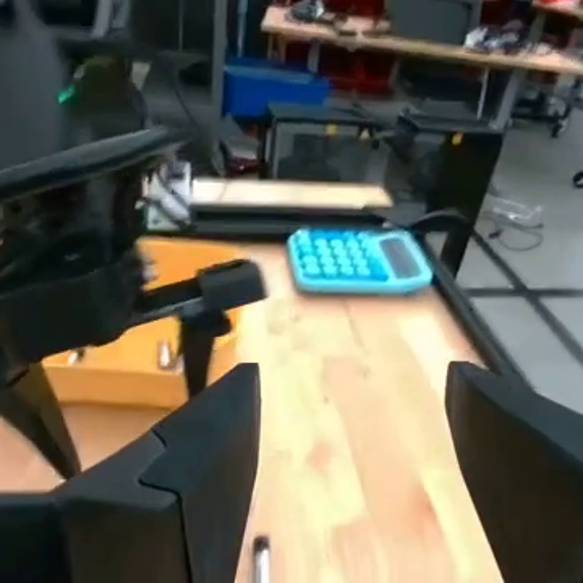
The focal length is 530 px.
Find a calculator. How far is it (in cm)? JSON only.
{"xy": [345, 261], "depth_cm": 59.9}
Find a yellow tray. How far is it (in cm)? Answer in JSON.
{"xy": [115, 378], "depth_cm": 39.0}
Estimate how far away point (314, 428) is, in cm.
42.3
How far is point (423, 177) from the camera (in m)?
2.475
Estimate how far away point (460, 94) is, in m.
3.257
